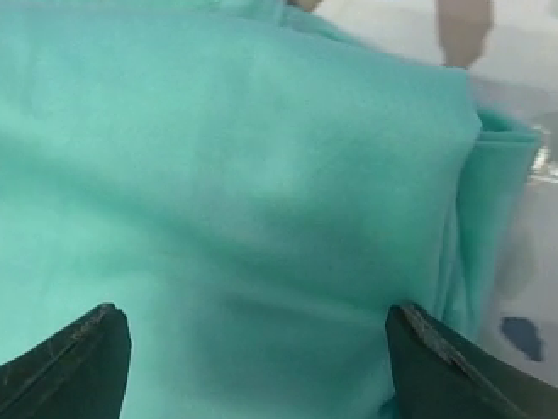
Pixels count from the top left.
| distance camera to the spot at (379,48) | 15.3 centimetres |
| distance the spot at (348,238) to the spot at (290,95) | 3.2 centimetres |
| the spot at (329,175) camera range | 13.6 centimetres |
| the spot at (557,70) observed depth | 13.8 centimetres |
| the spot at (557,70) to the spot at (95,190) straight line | 10.6 centimetres |
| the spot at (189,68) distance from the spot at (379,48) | 4.3 centimetres |
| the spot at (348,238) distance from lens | 14.0 centimetres |
